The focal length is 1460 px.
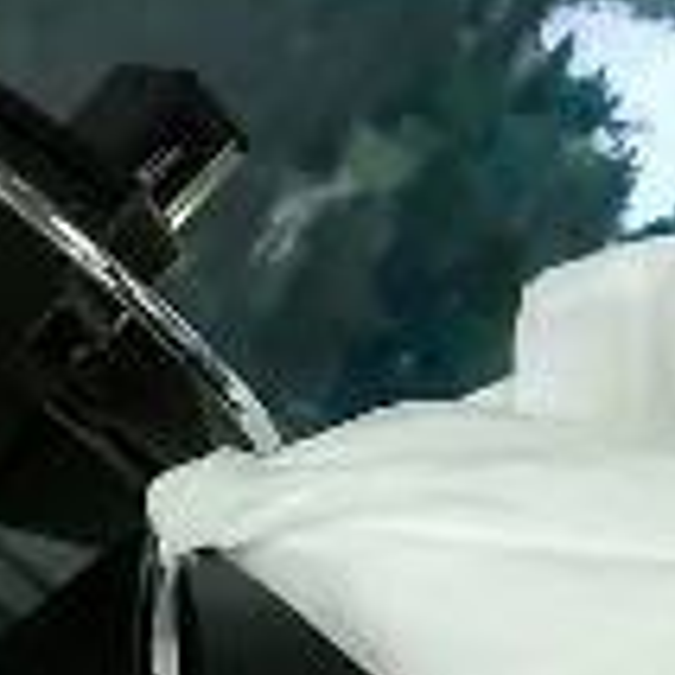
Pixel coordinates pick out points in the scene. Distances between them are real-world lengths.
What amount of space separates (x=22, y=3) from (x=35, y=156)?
27.4cm

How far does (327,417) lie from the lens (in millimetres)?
476

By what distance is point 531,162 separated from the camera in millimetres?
468

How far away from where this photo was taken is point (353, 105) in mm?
491

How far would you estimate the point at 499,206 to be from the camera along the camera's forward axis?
46.9 cm

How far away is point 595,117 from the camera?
0.46m

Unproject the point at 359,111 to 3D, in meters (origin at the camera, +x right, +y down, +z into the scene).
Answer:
(0.007, -0.075, 0.490)

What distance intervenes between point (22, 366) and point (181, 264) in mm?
224

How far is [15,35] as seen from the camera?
1.780 feet

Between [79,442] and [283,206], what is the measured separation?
213 mm

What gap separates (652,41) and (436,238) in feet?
0.28

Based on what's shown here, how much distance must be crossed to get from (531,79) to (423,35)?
0.04 m

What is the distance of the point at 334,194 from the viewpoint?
0.49 meters

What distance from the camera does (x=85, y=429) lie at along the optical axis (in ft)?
0.96

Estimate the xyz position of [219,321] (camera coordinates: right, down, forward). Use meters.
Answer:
(-0.040, -0.005, 0.495)

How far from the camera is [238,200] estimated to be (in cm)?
49.9

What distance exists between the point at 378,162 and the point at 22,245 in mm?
223

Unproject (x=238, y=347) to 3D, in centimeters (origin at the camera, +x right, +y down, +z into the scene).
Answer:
(-3.3, 0.3, 49.1)
